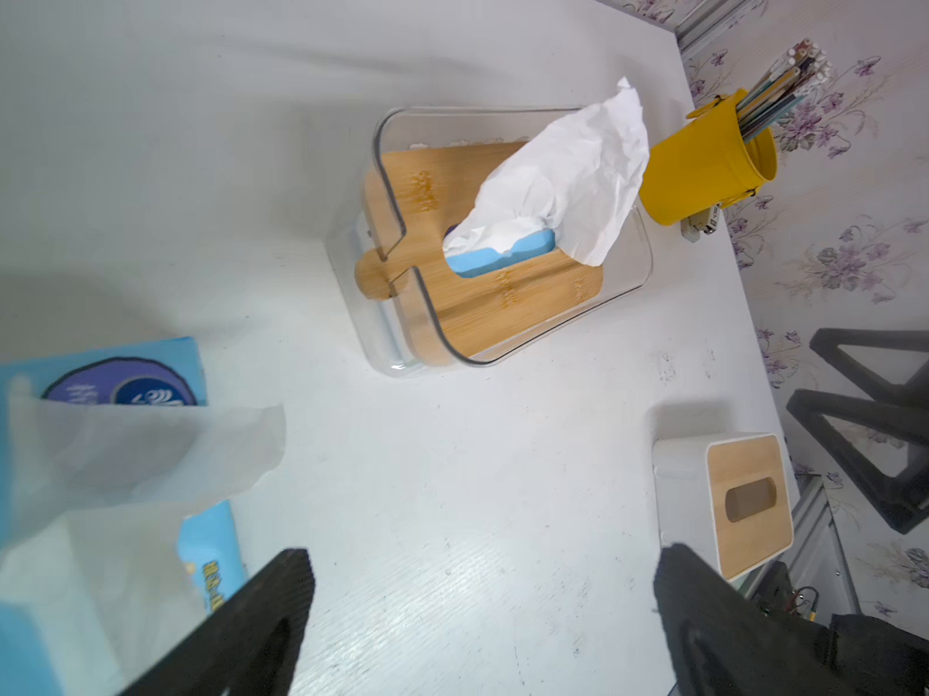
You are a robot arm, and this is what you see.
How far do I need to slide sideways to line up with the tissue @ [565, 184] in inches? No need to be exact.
2 to the right

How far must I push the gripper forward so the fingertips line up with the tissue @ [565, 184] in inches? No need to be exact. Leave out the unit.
8

